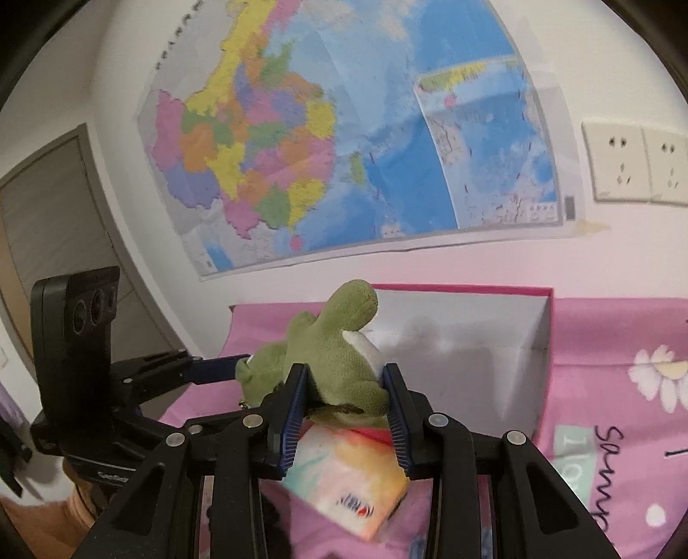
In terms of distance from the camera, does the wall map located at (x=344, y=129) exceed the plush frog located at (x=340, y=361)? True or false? true
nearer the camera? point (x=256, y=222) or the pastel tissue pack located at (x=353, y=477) The pastel tissue pack located at (x=353, y=477).
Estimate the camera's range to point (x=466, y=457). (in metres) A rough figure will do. Point (x=466, y=457) sits about 0.06 m away.
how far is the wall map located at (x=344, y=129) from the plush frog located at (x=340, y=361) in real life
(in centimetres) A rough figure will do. Roughly 29 cm in a straight line.
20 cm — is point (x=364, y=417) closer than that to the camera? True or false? true
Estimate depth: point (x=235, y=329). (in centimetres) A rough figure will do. 63 cm from the camera.
